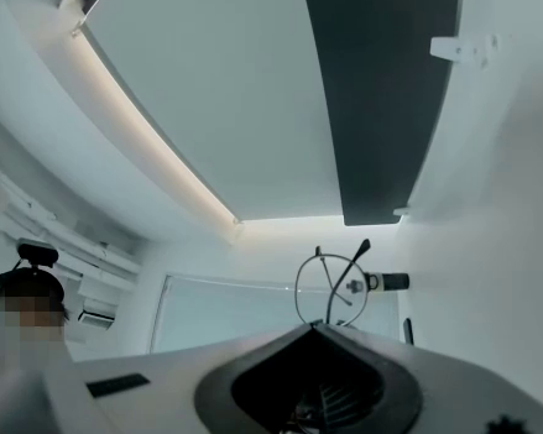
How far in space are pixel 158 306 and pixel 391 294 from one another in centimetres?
159.6

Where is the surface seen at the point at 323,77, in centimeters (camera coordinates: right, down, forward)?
(8.3, -26.2, 29.5)

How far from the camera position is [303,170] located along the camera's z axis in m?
0.734

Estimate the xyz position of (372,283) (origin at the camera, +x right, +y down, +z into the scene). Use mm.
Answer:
(369, 250, 596)

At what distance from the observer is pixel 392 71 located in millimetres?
244

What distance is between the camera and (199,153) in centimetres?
76.0

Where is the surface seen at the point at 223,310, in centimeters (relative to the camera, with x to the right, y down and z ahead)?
(-31.7, 57.2, 109.6)

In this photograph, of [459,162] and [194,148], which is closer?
[459,162]

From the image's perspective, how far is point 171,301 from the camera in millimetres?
1301

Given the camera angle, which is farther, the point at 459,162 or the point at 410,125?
the point at 410,125

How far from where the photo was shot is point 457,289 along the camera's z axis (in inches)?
9.86

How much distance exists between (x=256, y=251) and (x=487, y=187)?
1.110 metres

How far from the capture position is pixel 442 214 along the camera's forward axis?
1.060 feet

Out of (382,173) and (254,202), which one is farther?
(254,202)

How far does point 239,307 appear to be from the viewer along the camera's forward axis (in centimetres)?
106.3

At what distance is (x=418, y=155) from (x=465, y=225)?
0.233 m

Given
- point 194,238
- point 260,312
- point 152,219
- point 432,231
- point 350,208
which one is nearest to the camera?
point 432,231

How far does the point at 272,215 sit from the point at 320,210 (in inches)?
11.24

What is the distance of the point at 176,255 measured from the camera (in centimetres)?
146.1

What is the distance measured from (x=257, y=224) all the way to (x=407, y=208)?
900 millimetres

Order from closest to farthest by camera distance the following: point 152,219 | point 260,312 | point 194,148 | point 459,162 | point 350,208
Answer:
point 459,162 < point 350,208 < point 194,148 < point 260,312 < point 152,219

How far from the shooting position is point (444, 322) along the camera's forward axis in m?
0.282

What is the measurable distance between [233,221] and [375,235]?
891 millimetres
